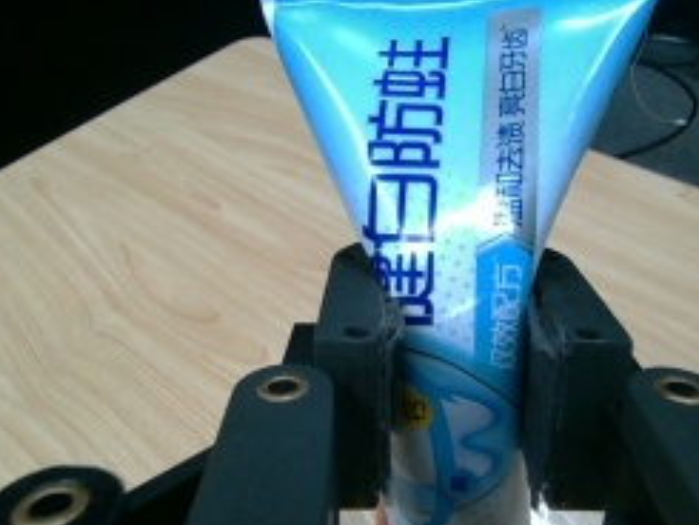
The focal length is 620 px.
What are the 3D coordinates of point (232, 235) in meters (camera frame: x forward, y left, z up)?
(0.376, 0.069, 0.016)

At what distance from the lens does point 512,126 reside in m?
0.086

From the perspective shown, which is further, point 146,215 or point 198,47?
point 198,47

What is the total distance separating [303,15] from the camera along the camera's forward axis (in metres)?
0.094

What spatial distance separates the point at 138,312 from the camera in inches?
13.50

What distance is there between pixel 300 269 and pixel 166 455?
0.390 ft

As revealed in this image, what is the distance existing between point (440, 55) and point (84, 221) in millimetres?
366

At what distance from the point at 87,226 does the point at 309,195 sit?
14.2cm

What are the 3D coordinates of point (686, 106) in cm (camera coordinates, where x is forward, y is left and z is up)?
(145.8, -82.4, 38.1)

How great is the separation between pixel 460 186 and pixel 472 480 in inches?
1.67

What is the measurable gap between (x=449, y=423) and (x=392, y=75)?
50 mm

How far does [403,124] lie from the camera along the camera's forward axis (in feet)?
0.290

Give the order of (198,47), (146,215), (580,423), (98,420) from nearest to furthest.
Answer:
(580,423) < (98,420) < (146,215) < (198,47)

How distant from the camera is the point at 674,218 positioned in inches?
13.07

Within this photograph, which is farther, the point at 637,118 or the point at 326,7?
the point at 637,118

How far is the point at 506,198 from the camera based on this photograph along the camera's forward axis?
8.6cm

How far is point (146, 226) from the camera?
0.394 meters

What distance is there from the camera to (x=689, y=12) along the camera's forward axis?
1626mm

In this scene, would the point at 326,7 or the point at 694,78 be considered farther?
the point at 694,78

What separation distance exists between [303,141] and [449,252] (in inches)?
14.21

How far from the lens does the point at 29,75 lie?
1.994 feet

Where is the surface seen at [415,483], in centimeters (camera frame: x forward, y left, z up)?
(9.0, -1.0, -3.2)

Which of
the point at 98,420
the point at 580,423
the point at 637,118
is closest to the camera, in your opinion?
the point at 580,423
